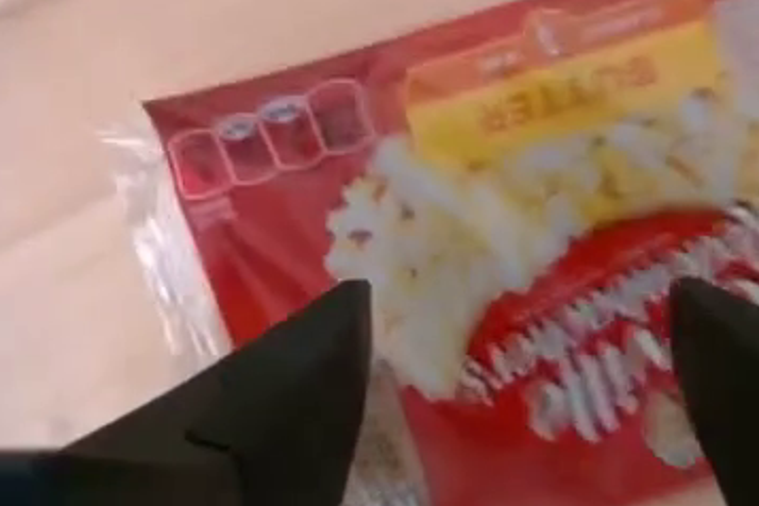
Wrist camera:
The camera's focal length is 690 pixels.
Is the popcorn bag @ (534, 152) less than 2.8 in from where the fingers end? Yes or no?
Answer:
Yes.
